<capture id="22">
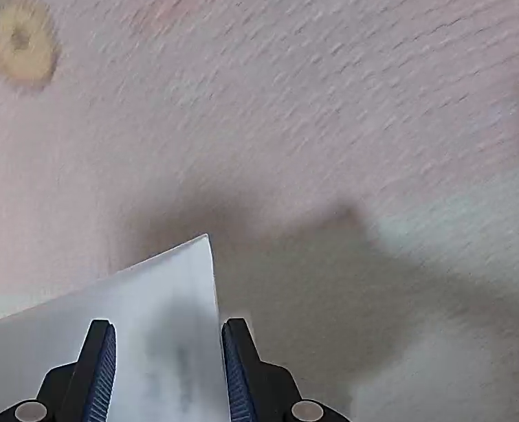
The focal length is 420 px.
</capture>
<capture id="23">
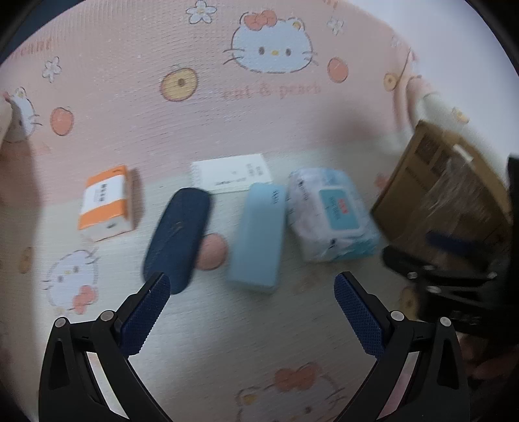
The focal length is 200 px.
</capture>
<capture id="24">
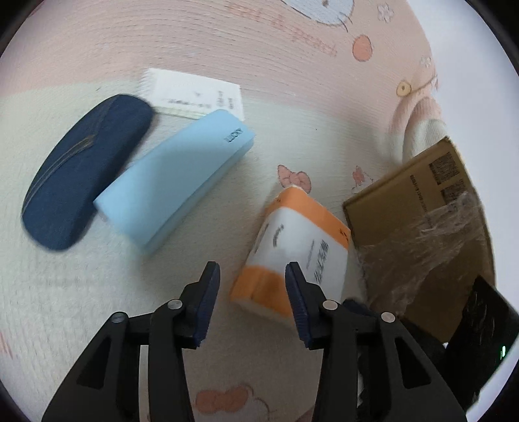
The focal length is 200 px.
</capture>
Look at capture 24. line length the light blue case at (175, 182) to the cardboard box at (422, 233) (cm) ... 27
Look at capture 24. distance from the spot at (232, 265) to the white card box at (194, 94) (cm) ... 20
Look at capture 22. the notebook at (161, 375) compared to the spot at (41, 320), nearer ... notebook at (161, 375)
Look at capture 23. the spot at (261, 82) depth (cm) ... 30
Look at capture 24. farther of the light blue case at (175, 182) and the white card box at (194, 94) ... white card box
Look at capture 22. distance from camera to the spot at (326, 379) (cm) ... 23
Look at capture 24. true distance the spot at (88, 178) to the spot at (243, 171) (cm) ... 16
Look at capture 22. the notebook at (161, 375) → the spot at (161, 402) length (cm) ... 1
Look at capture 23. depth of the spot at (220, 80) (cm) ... 27
